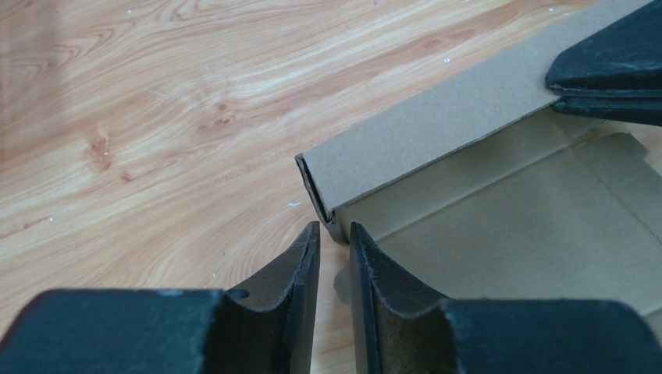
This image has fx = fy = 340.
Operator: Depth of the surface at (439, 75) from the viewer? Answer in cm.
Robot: 20 cm.
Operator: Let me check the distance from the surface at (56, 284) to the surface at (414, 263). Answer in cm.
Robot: 22 cm.
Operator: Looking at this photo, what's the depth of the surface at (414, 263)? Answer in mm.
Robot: 169 mm.
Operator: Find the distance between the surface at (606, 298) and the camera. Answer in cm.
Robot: 15 cm.
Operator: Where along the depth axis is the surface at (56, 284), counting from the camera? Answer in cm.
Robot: 21 cm.
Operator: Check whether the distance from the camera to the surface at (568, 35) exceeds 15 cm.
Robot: No.
